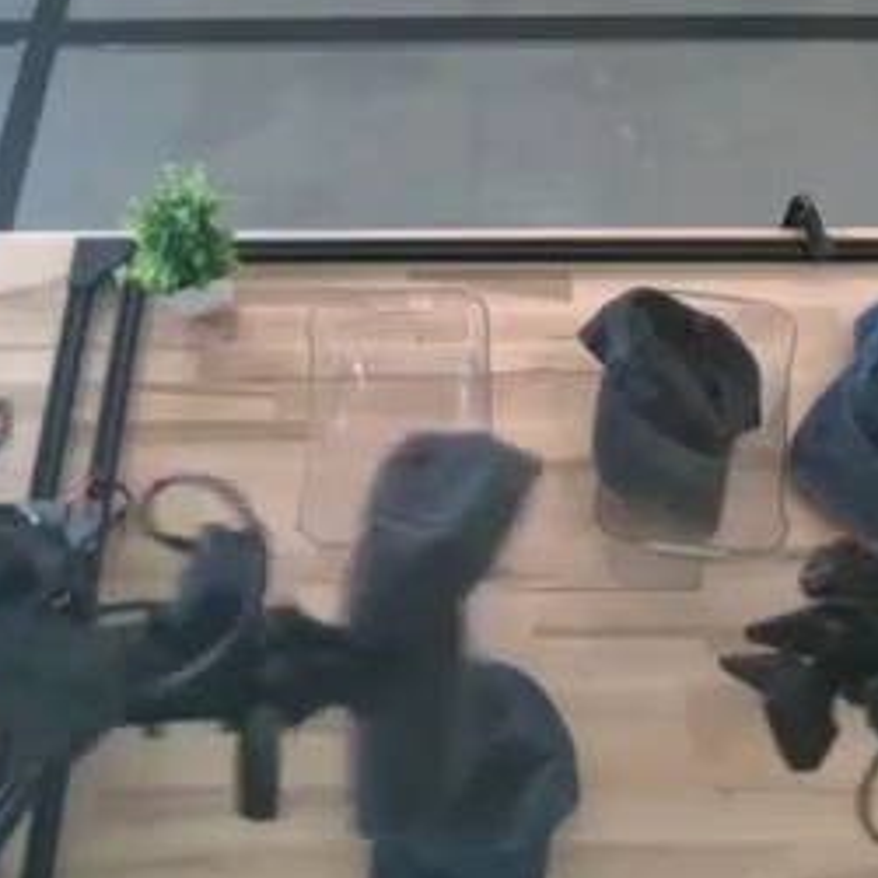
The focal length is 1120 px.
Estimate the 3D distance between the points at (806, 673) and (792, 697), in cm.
2.5
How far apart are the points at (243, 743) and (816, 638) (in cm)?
45.2
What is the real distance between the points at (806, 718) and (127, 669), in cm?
41.3
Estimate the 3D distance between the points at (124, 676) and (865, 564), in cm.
47.4
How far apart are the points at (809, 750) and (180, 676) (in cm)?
39.5
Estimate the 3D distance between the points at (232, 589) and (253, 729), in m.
0.070
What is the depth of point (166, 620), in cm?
60.9
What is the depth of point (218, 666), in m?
0.583
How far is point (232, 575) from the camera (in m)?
0.569
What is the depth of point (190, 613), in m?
0.569
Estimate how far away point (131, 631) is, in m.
0.596
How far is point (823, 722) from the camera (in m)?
0.726
